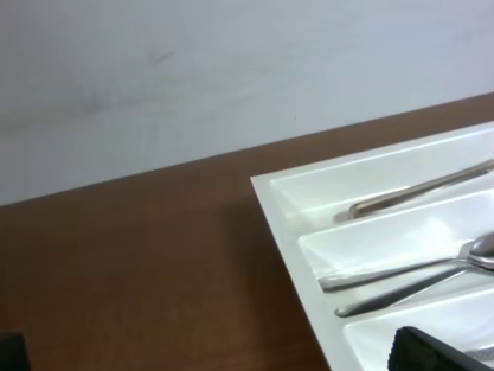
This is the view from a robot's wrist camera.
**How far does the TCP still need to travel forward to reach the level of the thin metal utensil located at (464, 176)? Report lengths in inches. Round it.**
It's 13 in.

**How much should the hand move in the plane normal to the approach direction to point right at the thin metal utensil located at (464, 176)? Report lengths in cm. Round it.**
Move the gripper 28 cm right and 8 cm down.

